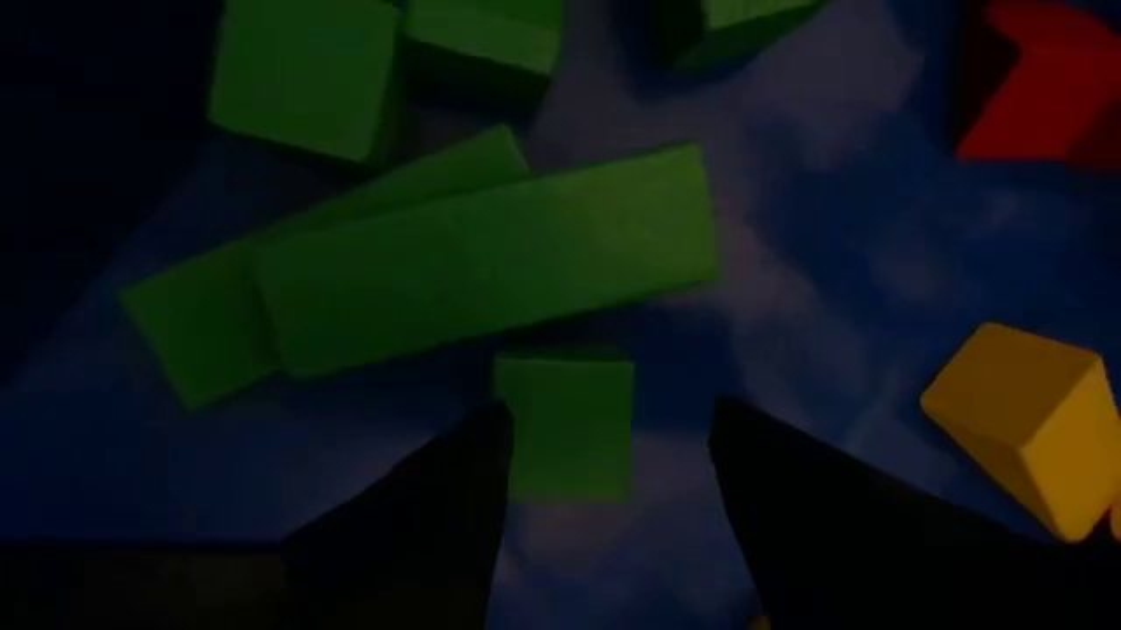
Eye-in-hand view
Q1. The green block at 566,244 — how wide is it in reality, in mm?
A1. 26mm.

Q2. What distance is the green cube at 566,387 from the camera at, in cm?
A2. 11.2cm.

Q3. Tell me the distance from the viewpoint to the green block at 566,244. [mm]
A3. 107mm.

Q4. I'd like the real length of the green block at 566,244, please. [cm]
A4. 8.4cm.

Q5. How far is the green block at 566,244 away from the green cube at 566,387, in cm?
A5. 2.8cm.

